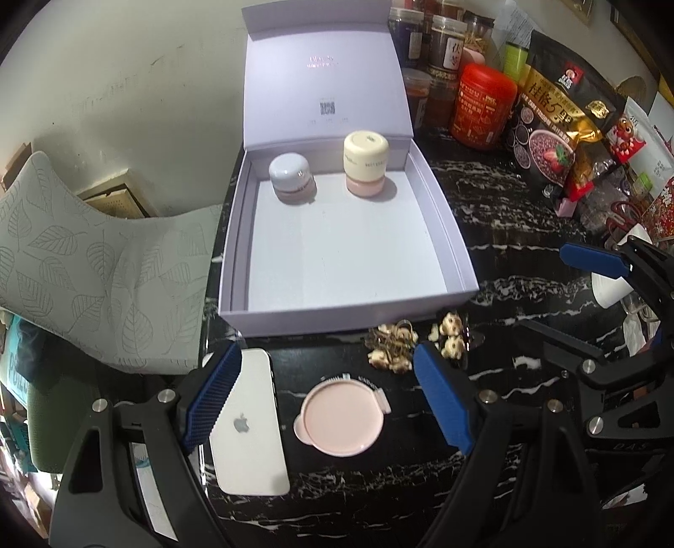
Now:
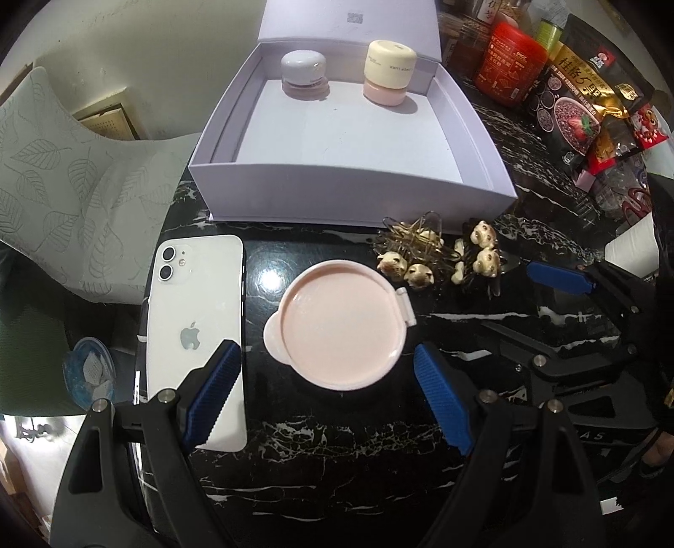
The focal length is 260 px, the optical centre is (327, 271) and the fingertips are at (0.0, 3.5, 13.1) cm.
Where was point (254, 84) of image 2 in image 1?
[250, 191]
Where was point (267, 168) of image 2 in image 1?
[279, 313]
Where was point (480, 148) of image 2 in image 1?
[450, 236]
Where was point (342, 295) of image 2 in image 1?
[342, 399]
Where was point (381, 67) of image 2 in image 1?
[357, 166]
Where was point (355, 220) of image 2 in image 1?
[350, 326]
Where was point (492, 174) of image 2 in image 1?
[461, 265]
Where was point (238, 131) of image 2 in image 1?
[245, 252]
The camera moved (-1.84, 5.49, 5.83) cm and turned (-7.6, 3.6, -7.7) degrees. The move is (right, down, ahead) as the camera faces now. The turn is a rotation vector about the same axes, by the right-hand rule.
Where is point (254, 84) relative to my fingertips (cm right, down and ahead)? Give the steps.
Match in image 1: (250, 191)
Lens distortion: too large to triangulate
Estimated depth ≈ 21.2 cm
Right of the camera ≈ -7.7 cm
Down from the camera ≈ -19.6 cm
Offset = (right, down, depth) − fingertips = (-7.7, -19.6, 21.2) − (0.0, 3.5, 13.1) = (-7.7, -23.1, 8.1) cm
Would closing now pinch that exact spot? no
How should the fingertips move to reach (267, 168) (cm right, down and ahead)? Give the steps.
Match in image 1: (279, 313)
Lens distortion: too large to triangulate
Estimated depth ≈ 12.8 cm
Right of the camera ≈ -3.2 cm
Down from the camera ≈ -5.5 cm
Offset = (right, down, depth) − fingertips = (-3.2, -5.5, 12.8) − (0.0, 3.5, 13.1) = (-3.2, -9.0, -0.3) cm
Would closing now pinch that exact spot? no
